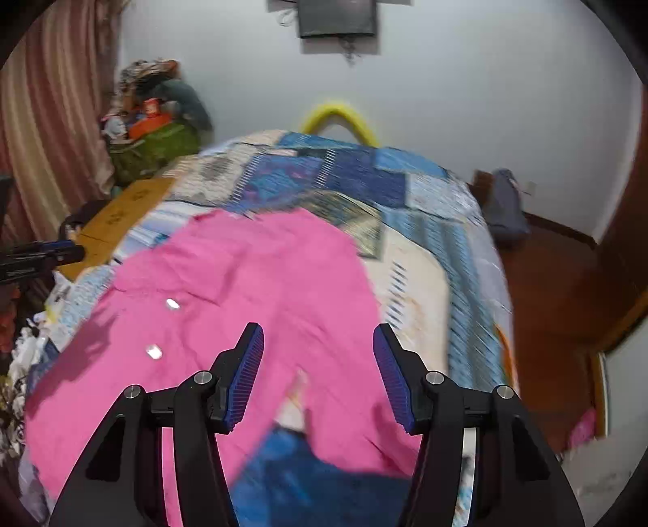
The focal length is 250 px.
> Checking: how far is the spot at [310, 105] from my camera right now?
a. 121.0 centimetres
b. 78.7 centimetres
c. 186.2 centimetres
a
> Range to the spot at [495, 137]?
a. 49.1 centimetres
b. 98.8 centimetres
c. 12.1 centimetres
d. 24.4 centimetres
b
> Does the spot at [338, 367] appear closer to the camera than the spot at [204, 124] in this picture?
a. No
b. Yes
b
> Judging from the image, how far is the spot at [338, 367] from the spot at [495, 137]?
a. 536.6 centimetres
b. 283.0 centimetres
c. 149.2 centimetres
c
